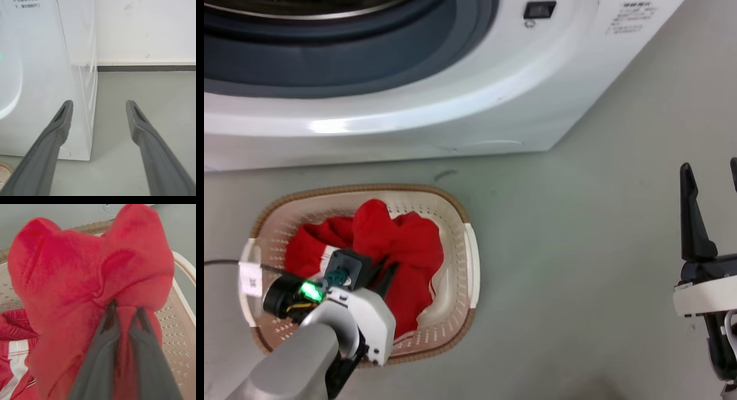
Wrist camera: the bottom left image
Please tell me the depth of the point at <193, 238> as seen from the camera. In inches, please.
Around 15.0 in
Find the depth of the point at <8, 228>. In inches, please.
Around 10.6 in
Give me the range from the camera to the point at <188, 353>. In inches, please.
Around 10.3 in
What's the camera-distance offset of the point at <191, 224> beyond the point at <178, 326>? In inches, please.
Around 4.3 in
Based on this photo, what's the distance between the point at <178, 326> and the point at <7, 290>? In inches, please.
Around 9.3 in
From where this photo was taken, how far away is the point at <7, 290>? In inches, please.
Around 10.3 in
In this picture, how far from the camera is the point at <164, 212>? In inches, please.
Around 15.4 in
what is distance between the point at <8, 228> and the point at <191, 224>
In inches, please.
Around 13.6 in
